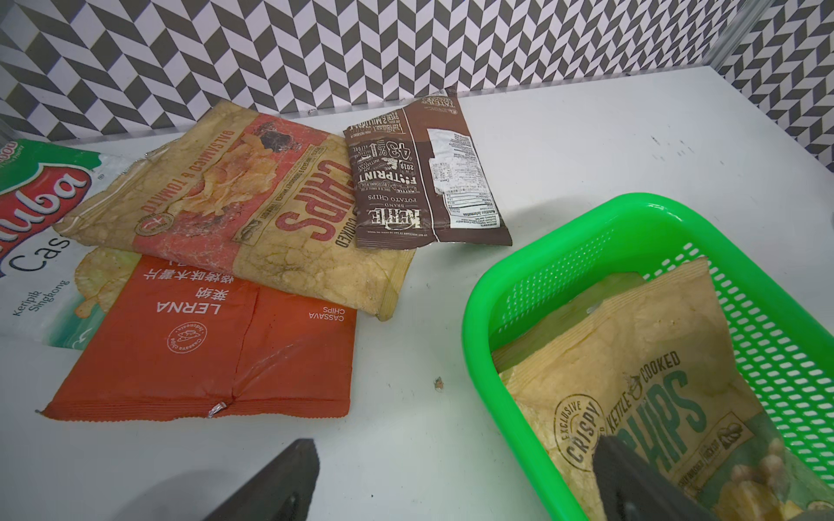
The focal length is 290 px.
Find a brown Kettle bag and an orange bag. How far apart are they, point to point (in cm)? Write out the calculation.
Brown Kettle bag: pixel (420, 181), depth ≈ 32.3 cm
Orange bag: pixel (203, 352), depth ≈ 22.7 cm
Offset in the image plane ≈ 22.5 cm
Depth offset = 32.3 - 22.7 = 9.6 cm
Straight-line distance = sqrt(offset in the image plane^2 + depth offset^2) = sqrt(22.5^2 + 9.6^2) = 24.5 cm
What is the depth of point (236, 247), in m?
0.251
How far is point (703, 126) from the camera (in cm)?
51.7
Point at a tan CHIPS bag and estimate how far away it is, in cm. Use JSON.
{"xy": [633, 383], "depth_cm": 22.6}
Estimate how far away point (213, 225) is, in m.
0.260
